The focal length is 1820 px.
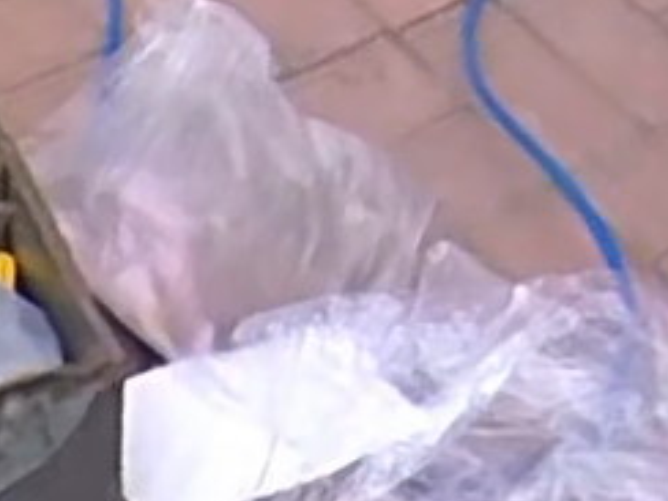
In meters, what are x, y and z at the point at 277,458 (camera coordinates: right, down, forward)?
(-0.035, 0.130, 1.140)

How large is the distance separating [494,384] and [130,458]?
0.757 ft

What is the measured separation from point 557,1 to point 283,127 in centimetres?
32.2

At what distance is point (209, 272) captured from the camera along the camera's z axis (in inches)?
48.54

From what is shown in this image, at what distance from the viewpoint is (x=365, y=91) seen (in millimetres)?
1400

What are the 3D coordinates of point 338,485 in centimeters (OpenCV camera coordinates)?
(0.2, 14.4, 111.7)

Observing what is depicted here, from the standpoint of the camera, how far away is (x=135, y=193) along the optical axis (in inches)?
48.34

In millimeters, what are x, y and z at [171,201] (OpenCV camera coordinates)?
(-111, -33, 1234)

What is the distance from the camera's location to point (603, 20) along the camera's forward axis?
147.1 cm

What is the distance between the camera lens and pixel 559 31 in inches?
57.34

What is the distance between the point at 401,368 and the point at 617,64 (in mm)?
405

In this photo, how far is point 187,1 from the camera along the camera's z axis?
1302 millimetres

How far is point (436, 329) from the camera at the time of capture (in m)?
1.156

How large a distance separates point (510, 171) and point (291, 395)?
35.1 cm

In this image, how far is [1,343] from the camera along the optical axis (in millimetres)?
1090

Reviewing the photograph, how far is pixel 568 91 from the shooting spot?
1403mm
